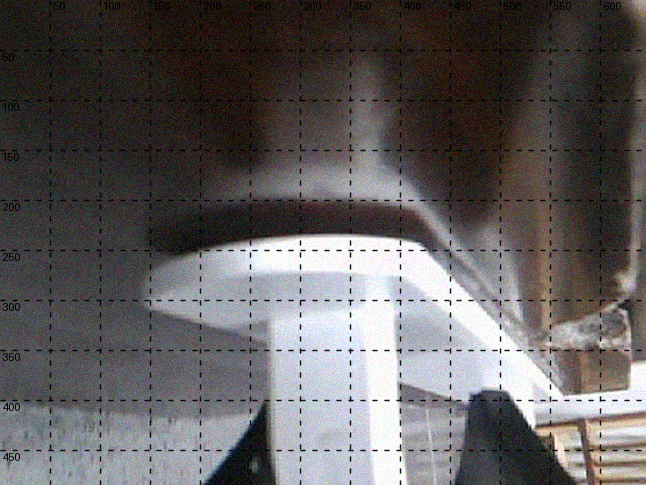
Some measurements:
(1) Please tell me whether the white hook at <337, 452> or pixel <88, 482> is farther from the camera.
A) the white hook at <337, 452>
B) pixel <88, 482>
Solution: B
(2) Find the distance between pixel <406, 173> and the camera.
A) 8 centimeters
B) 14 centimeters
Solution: A
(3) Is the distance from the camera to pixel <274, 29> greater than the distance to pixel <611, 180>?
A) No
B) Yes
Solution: A
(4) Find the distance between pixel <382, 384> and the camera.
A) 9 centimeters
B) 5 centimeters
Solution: A
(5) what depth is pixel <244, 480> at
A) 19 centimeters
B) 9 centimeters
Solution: B
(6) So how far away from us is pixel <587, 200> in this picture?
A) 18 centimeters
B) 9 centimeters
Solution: B
